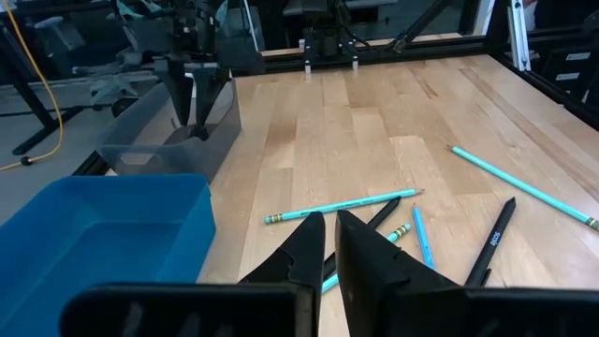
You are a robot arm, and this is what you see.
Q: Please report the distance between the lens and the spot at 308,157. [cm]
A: 43.6
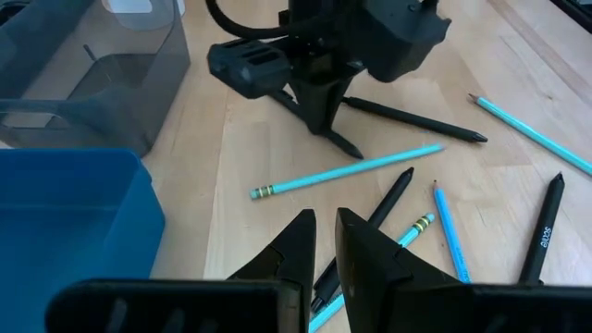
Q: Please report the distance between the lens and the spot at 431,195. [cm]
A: 24.9
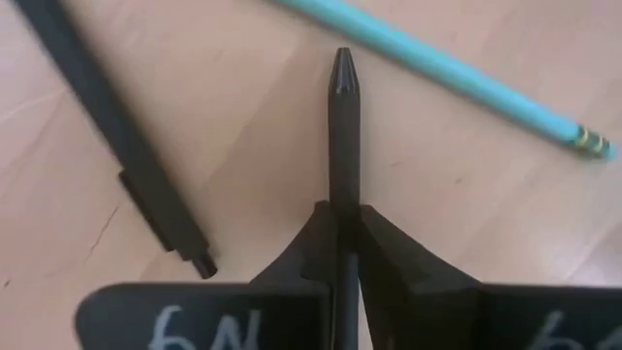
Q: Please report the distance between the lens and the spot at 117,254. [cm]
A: 9.6
